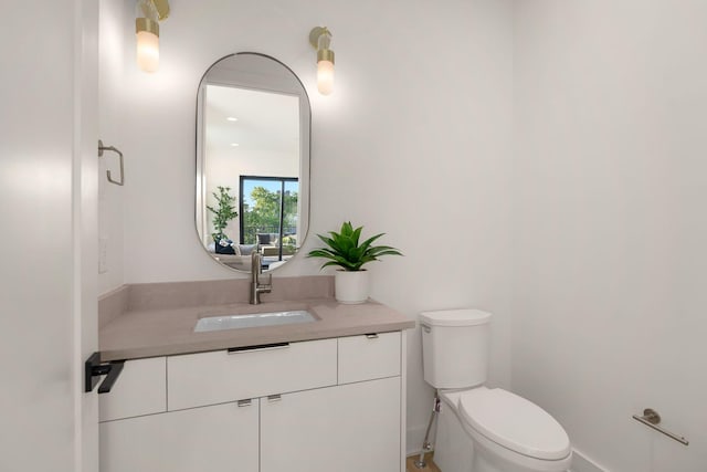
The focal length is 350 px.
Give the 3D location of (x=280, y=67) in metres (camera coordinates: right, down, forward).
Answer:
(-0.37, -0.84, 1.74)

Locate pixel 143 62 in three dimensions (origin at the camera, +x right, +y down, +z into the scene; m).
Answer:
(-0.86, -0.71, 1.42)

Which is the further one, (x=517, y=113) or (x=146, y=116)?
(x=517, y=113)

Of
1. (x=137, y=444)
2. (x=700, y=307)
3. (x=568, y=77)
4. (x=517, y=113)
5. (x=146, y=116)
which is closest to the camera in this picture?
(x=137, y=444)

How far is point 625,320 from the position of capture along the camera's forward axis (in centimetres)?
155

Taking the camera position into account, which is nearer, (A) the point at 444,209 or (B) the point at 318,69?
(B) the point at 318,69

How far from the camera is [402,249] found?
1.96m

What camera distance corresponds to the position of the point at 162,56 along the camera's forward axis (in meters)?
1.56

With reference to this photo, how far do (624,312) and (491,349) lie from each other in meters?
0.80

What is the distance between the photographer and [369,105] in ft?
6.22

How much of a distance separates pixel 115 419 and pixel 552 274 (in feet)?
6.69

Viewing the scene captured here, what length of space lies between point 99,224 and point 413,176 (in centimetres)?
149

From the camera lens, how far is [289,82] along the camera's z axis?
5.76 ft

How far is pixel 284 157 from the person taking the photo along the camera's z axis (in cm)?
176

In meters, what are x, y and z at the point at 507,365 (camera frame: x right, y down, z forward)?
(0.98, 0.82, 2.21)

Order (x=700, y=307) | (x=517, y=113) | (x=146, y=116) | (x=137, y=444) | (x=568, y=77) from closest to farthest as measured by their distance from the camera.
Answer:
1. (x=137, y=444)
2. (x=700, y=307)
3. (x=146, y=116)
4. (x=568, y=77)
5. (x=517, y=113)

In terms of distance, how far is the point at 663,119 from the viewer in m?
1.41

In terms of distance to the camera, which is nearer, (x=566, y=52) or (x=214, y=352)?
(x=214, y=352)

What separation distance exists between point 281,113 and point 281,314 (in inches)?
39.2

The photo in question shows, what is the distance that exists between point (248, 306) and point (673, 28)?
2117mm

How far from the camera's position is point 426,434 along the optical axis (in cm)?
188

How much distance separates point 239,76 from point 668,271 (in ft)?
6.73

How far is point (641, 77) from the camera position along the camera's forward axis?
1493 millimetres
